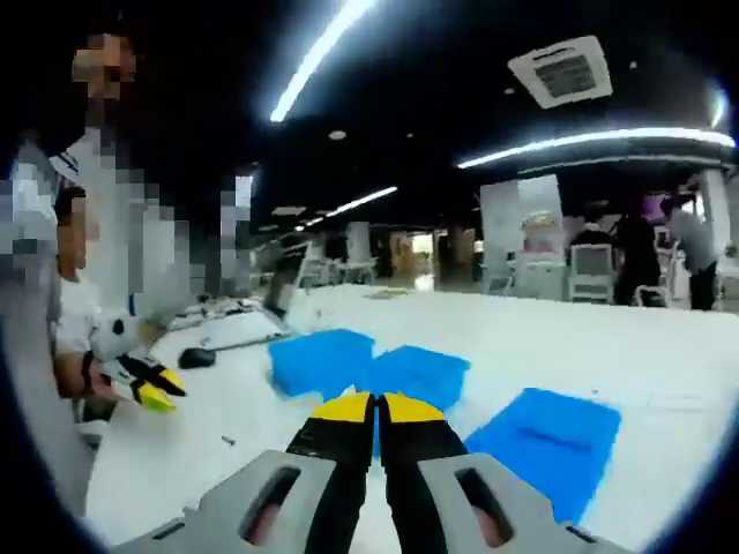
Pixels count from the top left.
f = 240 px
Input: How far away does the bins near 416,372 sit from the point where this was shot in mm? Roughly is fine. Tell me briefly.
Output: Roughly 339 mm from the viewpoint.
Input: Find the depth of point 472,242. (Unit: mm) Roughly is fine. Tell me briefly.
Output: It's 4243 mm away.
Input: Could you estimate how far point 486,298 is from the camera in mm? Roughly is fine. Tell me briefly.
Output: 905 mm, roughly.
